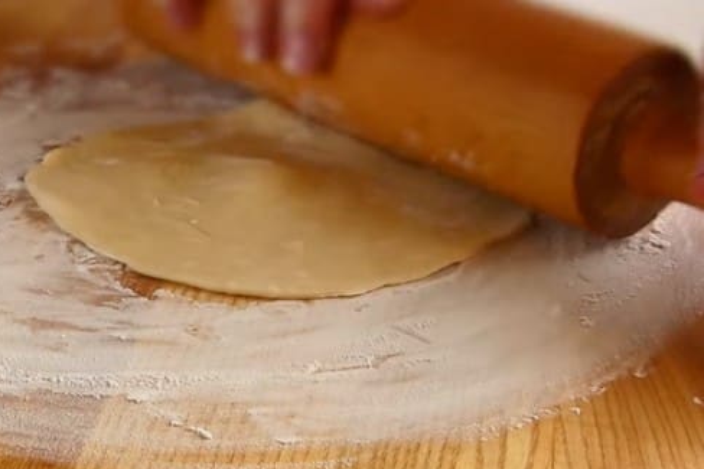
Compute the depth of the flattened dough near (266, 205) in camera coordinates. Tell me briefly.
Roughly 27.5 inches from the viewpoint.
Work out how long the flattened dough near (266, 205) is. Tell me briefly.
around 7.1 inches
